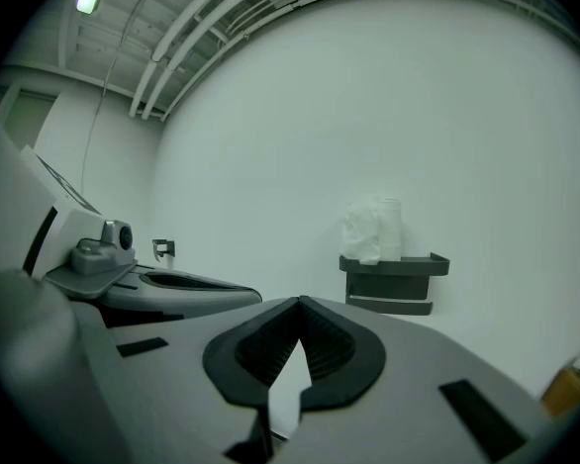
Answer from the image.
Given point (213, 288) and the holder at pixel (392, 279), the farther one from the lens is the holder at pixel (392, 279).
Looking through the camera, the roll at pixel (376, 229) is about 19.6 cm away.
Between point (210, 184) and point (376, 210), the one that comes first in depth is point (376, 210).
Along the camera's viewing axis, point (288, 221) is 37.9 cm out.
The distance from the camera to point (264, 232) is 42.0 cm.
The distance between the lens and point (204, 139) is 65.7 cm.
